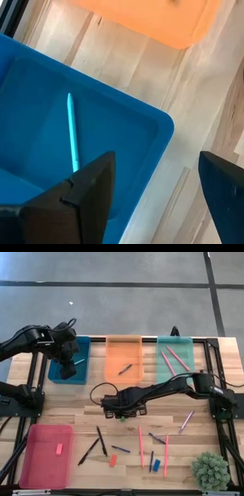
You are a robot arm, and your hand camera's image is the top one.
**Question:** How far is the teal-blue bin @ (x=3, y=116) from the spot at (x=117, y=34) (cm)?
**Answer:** 20.6 cm

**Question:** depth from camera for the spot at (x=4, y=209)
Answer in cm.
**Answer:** 3.7 cm

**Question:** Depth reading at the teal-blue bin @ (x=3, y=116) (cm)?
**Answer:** 33.7 cm

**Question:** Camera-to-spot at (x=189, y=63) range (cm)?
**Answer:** 31.1 cm

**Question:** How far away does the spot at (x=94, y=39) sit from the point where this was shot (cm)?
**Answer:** 32.5 cm

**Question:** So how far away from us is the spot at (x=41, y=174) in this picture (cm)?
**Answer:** 33.3 cm

